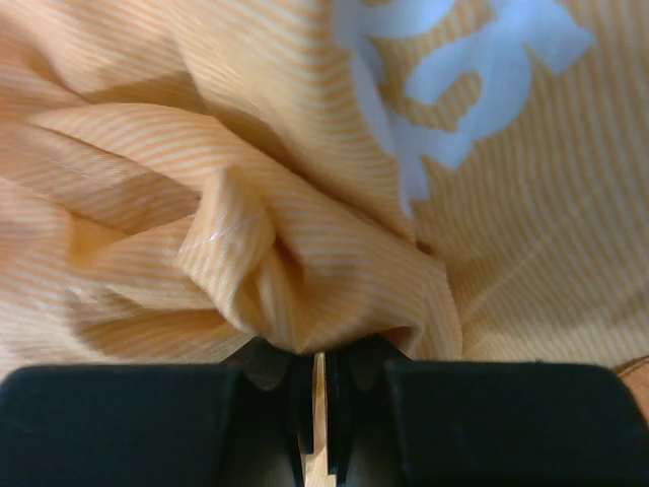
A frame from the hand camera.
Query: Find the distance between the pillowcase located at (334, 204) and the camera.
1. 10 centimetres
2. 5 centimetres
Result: 1. 10 centimetres
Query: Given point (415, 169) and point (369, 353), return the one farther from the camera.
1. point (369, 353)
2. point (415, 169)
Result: 2. point (415, 169)
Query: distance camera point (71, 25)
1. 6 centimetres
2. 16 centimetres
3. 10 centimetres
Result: 3. 10 centimetres
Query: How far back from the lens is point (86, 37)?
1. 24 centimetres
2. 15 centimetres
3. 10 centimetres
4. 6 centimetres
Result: 3. 10 centimetres
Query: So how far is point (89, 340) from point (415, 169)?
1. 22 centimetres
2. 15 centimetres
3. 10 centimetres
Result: 3. 10 centimetres
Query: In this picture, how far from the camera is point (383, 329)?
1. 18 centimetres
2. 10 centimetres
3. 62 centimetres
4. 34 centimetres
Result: 2. 10 centimetres
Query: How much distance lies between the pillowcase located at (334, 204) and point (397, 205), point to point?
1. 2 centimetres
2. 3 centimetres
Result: 1. 2 centimetres
